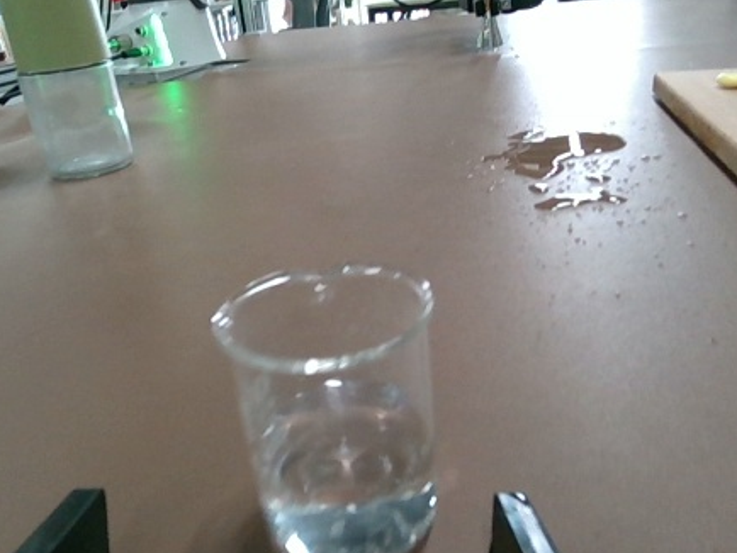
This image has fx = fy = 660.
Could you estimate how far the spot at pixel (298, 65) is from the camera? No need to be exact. 998 millimetres.
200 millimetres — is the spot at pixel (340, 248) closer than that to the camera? no
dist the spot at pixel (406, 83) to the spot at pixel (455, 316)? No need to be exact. It comes to 553 millimetres.
